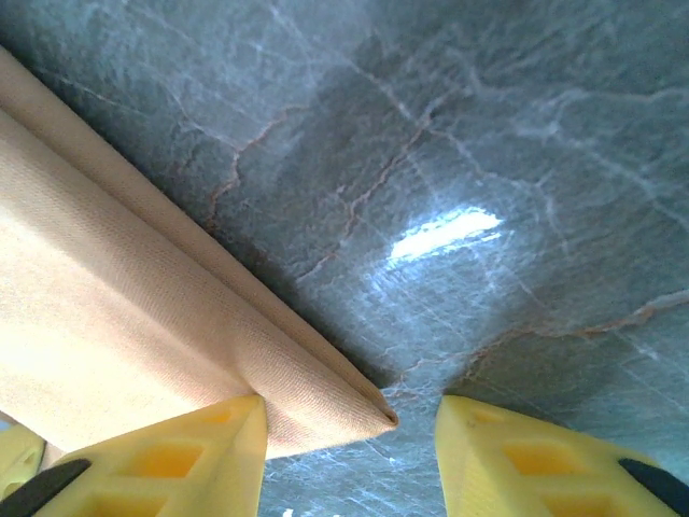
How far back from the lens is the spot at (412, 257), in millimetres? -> about 66mm
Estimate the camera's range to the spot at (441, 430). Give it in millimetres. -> about 86mm
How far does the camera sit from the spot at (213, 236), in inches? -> about 3.0in
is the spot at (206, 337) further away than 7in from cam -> no
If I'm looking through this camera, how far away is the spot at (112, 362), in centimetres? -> about 9.8cm
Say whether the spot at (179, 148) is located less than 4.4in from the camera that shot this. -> yes
